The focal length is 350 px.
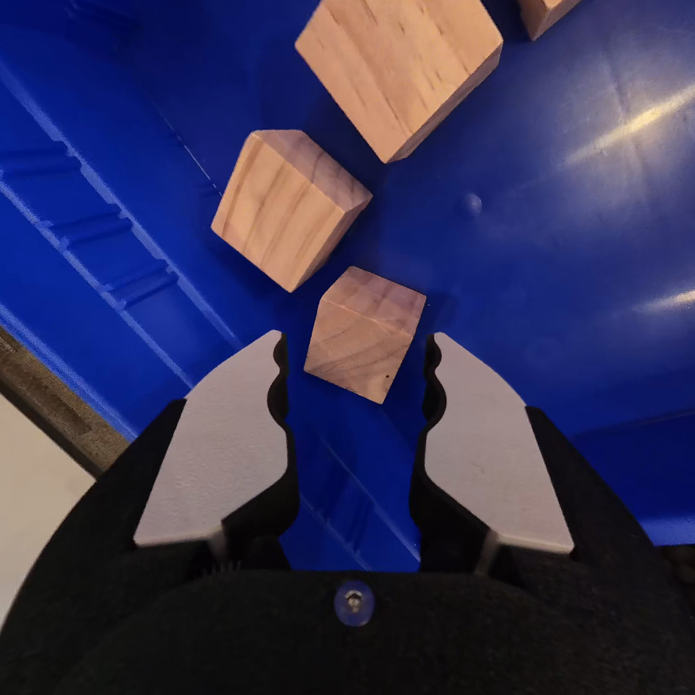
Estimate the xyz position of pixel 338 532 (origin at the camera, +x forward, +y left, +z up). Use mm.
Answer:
(154, 4, -83)

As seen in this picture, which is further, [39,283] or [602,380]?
[602,380]

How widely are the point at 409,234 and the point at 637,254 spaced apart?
0.086 metres

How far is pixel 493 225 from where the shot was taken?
0.139 metres

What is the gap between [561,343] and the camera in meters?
0.155

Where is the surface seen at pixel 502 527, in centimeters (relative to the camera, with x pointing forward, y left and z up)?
(6.1, -2.8, -3.3)

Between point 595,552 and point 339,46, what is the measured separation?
0.128 meters

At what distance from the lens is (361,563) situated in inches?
6.26

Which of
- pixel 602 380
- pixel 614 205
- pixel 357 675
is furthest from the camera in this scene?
pixel 602 380

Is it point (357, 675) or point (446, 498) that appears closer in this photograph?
point (357, 675)

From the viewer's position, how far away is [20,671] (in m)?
0.045

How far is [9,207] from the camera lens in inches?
4.19

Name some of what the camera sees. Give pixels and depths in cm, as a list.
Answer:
- small plain wooden cube (361,337): 13.8 cm
- dark floor strip (31,391): 187.5 cm
- blue bin (573,219): 13.0 cm

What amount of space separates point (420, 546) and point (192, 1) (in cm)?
26.2

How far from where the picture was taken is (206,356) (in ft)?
0.449

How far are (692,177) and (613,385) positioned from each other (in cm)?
8.6

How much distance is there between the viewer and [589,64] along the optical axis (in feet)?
0.356

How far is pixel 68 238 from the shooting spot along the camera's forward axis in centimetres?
11.4
